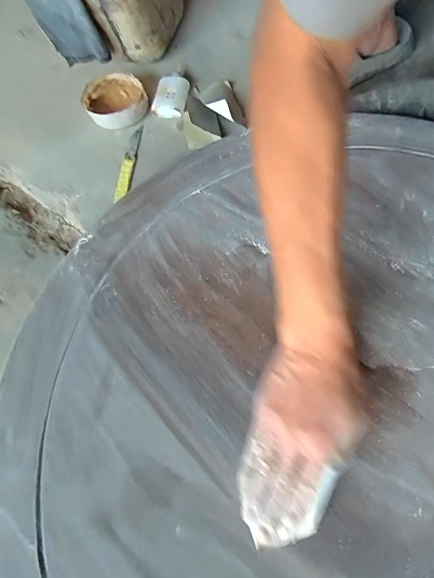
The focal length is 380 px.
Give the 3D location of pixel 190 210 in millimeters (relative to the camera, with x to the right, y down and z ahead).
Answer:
(-29, -100, 484)

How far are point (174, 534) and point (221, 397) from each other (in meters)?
0.122

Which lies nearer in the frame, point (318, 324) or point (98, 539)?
point (318, 324)

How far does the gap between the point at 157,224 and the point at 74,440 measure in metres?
0.248

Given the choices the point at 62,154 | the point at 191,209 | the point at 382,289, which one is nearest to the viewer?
the point at 382,289

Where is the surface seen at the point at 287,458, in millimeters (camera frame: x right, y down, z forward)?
(64, 146, 332)

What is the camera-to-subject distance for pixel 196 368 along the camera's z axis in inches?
16.14

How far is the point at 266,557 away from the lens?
34.4 cm

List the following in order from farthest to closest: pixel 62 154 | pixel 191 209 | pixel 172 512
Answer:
1. pixel 62 154
2. pixel 191 209
3. pixel 172 512

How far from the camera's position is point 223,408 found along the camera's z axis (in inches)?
15.46

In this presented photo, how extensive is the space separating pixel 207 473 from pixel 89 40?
0.630 m

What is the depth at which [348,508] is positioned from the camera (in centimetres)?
34.2

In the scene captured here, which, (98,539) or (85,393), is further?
(85,393)

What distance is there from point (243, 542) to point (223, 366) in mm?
155

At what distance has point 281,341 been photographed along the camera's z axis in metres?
0.342

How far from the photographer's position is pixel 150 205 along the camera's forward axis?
0.493 meters

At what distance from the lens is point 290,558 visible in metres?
0.341

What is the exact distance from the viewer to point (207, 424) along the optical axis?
0.390m

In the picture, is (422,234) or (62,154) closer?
(422,234)

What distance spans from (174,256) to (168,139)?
0.248 m

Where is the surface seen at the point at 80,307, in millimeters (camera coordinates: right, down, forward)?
(-148, 19, 461)

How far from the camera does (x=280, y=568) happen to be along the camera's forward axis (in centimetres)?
34.0

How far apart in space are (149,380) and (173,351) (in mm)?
37
